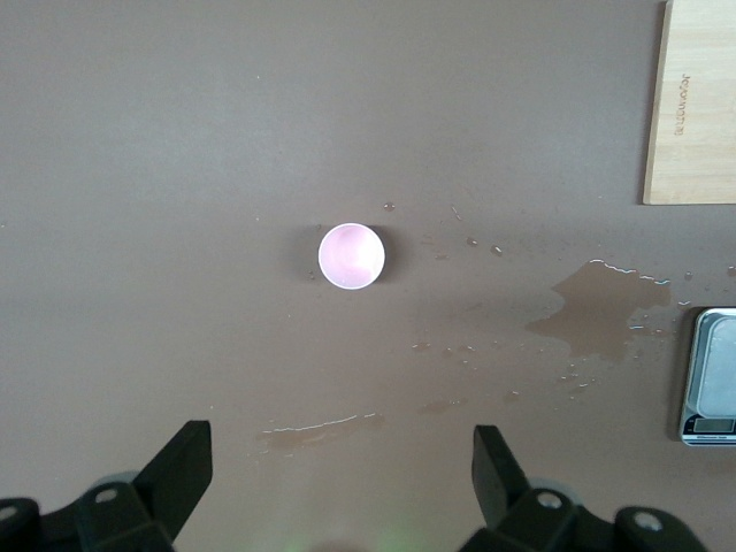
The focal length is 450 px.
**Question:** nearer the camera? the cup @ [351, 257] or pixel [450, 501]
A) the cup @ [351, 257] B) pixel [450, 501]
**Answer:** A)

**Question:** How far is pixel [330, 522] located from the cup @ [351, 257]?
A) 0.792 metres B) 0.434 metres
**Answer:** B)

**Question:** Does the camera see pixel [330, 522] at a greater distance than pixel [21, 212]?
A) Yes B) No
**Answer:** A)

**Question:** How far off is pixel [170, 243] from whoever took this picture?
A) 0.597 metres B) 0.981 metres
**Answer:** A)

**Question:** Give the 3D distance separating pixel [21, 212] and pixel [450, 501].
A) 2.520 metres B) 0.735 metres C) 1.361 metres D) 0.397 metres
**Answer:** B)

